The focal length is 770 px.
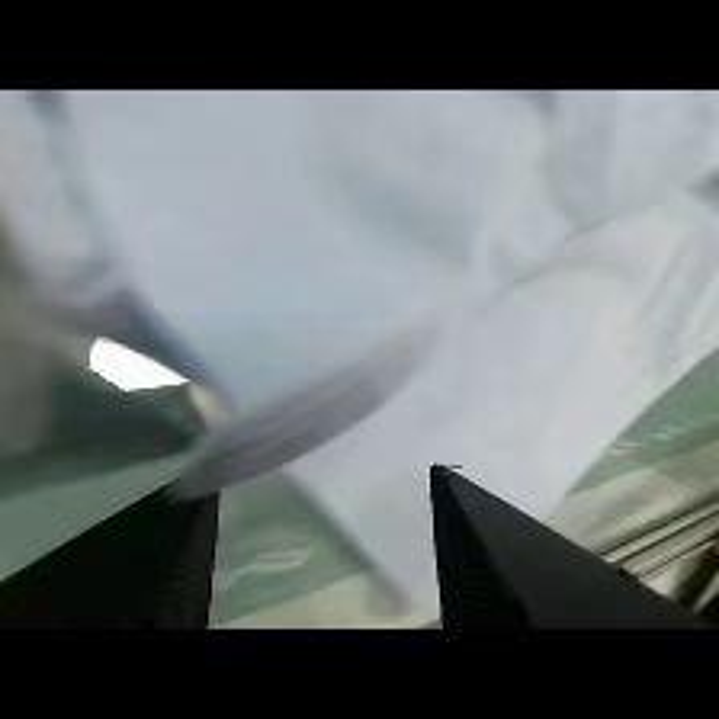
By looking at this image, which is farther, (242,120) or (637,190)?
(637,190)

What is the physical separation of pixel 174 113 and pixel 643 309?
7.55 inches

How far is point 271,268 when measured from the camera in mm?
156

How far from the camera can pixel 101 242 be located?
0.131m

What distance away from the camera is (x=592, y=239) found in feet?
0.727

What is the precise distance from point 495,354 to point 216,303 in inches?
3.98

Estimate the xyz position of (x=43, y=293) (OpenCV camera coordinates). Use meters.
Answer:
(-0.049, -0.013, 0.130)

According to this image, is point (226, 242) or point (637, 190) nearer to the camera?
point (226, 242)

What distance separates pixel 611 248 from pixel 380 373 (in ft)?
0.284

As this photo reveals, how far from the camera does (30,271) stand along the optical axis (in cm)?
12.7

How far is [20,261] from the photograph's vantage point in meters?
0.125

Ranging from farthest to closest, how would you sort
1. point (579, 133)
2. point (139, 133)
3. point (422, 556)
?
point (422, 556) > point (579, 133) > point (139, 133)

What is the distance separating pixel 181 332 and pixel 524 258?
0.330 feet

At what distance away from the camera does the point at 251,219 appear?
14.7cm

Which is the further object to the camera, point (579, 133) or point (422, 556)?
point (422, 556)

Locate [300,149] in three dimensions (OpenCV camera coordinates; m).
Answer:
(-0.007, -0.042, 0.145)

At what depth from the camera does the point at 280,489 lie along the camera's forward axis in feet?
0.657

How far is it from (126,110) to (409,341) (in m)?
0.098

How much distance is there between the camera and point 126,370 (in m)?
0.149

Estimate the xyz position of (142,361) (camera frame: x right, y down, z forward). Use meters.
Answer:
(-0.037, -0.002, 0.150)

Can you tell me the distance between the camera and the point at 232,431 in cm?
17.7

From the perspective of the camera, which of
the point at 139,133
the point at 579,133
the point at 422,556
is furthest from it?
the point at 422,556

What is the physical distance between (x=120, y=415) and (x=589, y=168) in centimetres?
13.5
